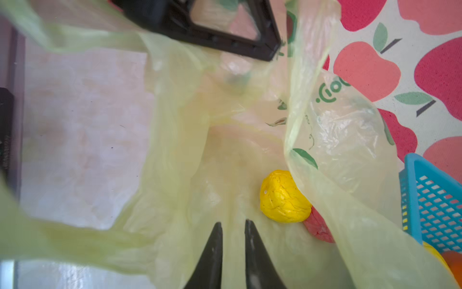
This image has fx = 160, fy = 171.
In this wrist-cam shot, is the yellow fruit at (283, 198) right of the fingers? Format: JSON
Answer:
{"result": true}
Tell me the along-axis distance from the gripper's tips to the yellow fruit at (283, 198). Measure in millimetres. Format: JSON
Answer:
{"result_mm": 98}
